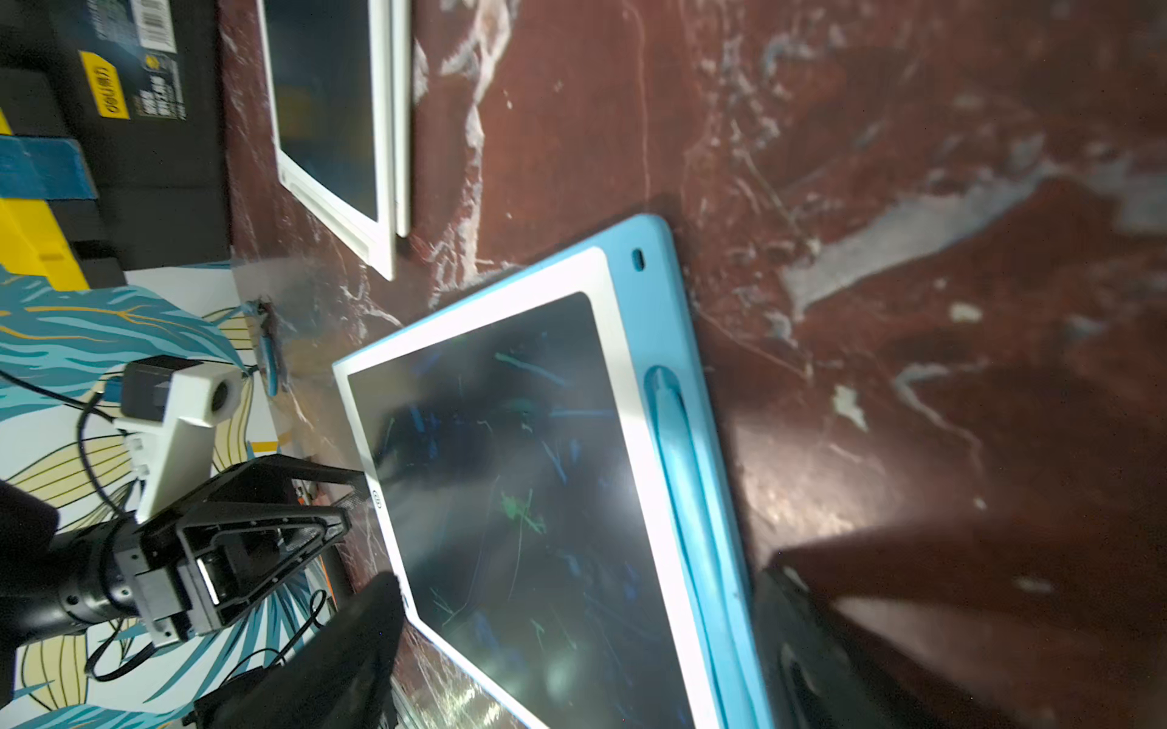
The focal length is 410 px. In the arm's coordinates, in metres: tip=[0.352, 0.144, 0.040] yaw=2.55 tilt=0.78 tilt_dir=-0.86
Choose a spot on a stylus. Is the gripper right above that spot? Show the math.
Stylus: pixel (682, 472)
Where the gripper would land: (645, 532)
Gap right in the image ≈ 0.011 m
Gap up in the image ≈ 0.023 m
Image right, in the arm's axes = (cos(yaw), sin(yaw)) = (cos(2.55), sin(2.55)) = (-0.830, 0.558)
Image up, in the arm's axes = (-sin(yaw), cos(yaw)) = (-0.558, -0.830)
Move = gap right * image right + gap up * image up = 0.011 * (-0.830, 0.558) + 0.023 * (-0.558, -0.830) = (-0.022, -0.013) m
New position = tip + move = (0.352, 0.144) + (-0.022, -0.013) = (0.330, 0.131) m
Length of the move = sqrt((-0.022)^2 + (-0.013)^2) = 0.026 m
Lined up (within 0.02 m)? 0.026 >= 0.02, so no
